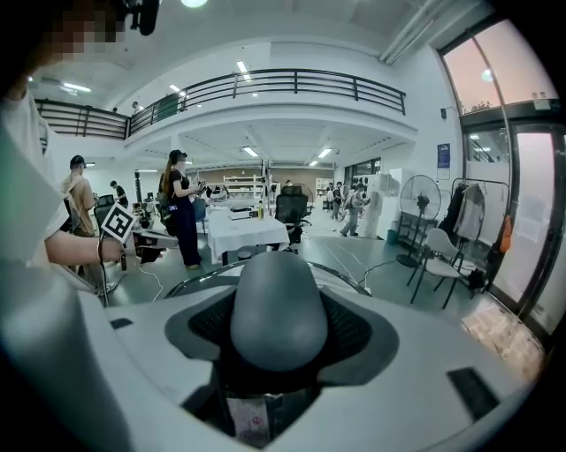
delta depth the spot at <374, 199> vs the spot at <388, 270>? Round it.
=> 154 cm.
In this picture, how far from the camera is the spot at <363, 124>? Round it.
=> 197 cm.
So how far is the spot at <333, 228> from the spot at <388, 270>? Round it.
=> 230 cm.
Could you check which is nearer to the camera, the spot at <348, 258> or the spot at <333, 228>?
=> The spot at <348, 258>.
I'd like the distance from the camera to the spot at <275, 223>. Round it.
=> 126 cm.
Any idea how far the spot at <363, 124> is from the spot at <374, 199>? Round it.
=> 197 cm.
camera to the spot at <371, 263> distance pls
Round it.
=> 183 cm.
